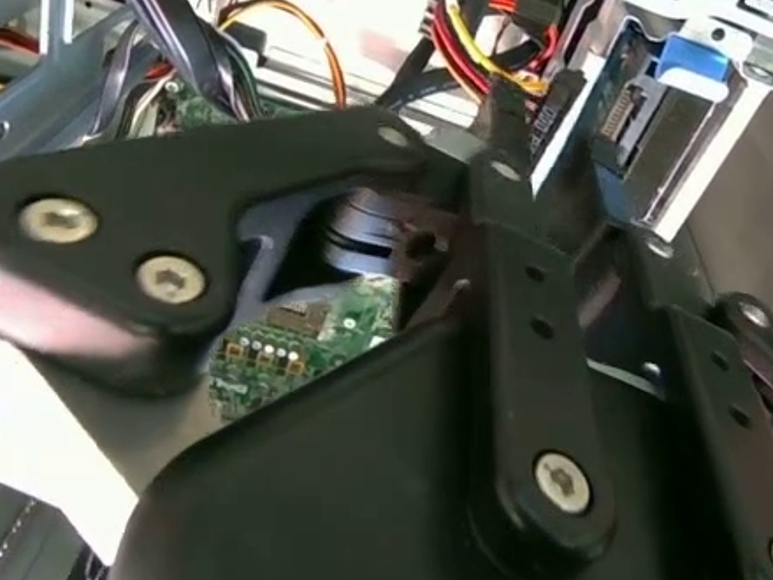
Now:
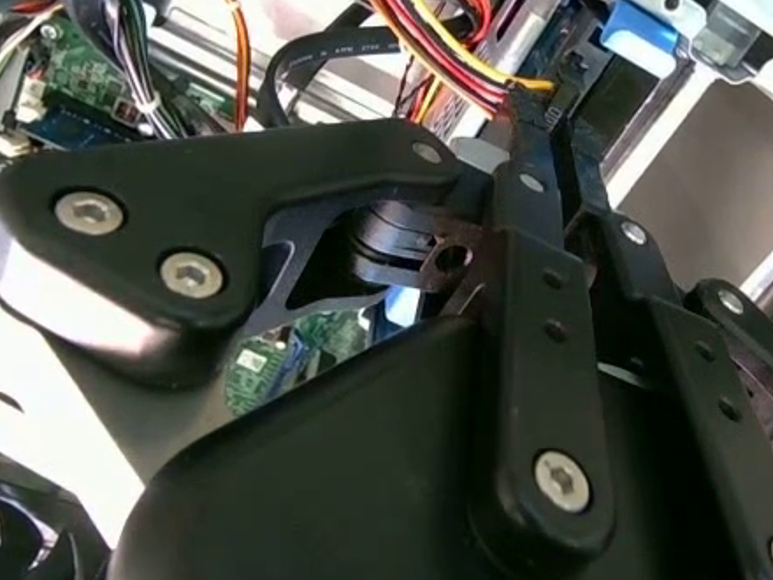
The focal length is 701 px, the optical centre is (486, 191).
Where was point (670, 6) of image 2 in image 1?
[716, 37]
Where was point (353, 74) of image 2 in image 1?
hidden
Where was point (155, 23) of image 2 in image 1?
[258, 65]
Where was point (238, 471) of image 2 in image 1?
on the gripper
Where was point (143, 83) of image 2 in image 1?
hidden
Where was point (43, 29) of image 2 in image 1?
[167, 85]
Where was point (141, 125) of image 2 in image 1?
hidden
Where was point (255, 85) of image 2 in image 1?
[352, 106]
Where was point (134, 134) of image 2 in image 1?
hidden
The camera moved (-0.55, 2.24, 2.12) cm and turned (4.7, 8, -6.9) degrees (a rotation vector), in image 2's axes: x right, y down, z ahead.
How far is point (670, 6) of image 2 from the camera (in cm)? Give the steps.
Match in image 1: (716, 37)
Lens distortion: small
Without the rotation = (716, 37) rotated by (-4.7, -8, 6.9) degrees = (622, 122)
Disparity in y = 122 - 6 = 116 px
Pixels from centre = 122 - 191 = -69 px
Depth = (focal length · move down - pixels from centre · move ahead) / disparity = (701 · 2.24 - (-69) · 2.12) / 116 = (1570.24 - (-146.28)) / 116 = 1716.52 / 116 = 14.8 cm
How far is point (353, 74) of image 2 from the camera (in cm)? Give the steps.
Match in image 1: hidden, so can't triangulate
Estimated depth ≈ 31.5 cm
